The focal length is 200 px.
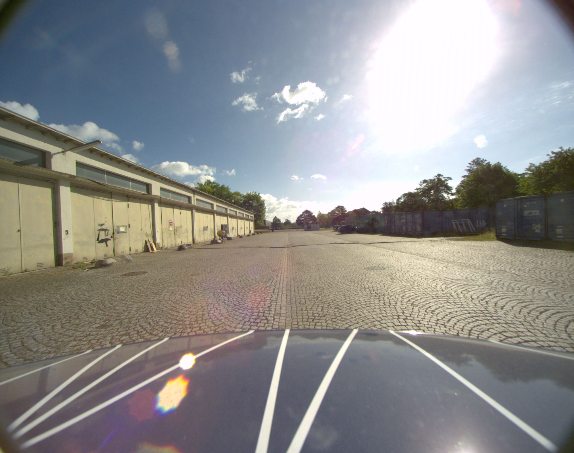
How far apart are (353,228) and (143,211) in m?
28.9

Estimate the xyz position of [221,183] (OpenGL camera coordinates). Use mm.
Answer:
(-22813, 15238, -68538)

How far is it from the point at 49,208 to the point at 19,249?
1866 millimetres

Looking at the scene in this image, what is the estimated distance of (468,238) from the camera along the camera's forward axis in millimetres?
16241

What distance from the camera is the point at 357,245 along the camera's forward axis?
1583cm

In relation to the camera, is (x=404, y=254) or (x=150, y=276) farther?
(x=404, y=254)

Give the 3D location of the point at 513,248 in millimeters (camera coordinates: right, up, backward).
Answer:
(11104, -994, -9948)

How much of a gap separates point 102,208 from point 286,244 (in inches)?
550

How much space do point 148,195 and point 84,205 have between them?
467 centimetres

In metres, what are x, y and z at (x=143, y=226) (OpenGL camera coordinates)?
(-9.72, 0.16, -13.58)

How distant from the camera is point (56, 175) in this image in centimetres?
833

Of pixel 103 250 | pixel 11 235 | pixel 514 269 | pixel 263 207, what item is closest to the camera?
pixel 514 269

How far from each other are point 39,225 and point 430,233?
27220mm

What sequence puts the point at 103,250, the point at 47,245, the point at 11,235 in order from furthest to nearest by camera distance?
the point at 103,250, the point at 47,245, the point at 11,235

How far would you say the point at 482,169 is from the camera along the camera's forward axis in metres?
39.5

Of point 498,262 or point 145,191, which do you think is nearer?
point 498,262

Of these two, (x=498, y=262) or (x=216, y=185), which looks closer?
(x=498, y=262)

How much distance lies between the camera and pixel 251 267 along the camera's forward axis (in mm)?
8560

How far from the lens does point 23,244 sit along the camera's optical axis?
741 cm

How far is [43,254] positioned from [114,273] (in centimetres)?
314

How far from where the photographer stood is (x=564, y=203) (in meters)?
9.97

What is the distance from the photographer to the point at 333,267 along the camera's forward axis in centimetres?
763

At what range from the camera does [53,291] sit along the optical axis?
5529 millimetres
